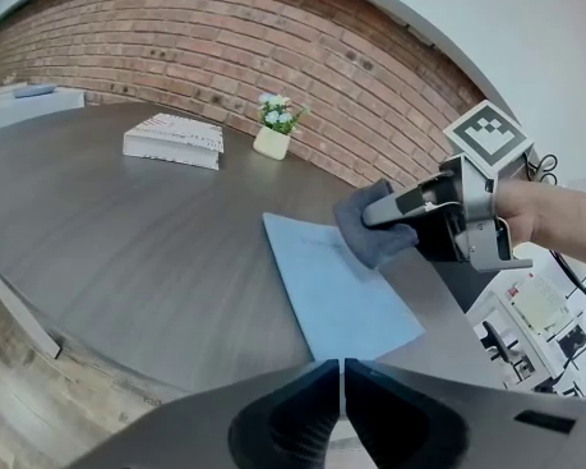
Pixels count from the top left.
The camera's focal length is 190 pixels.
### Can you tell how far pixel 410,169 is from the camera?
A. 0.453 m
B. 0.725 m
B

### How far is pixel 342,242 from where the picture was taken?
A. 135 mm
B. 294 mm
B

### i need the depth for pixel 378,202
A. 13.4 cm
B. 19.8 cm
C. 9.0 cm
B

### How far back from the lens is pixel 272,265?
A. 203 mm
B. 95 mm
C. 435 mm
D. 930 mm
A

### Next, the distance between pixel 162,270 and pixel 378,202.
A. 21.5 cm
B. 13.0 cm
A

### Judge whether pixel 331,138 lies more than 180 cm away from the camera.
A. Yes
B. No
B

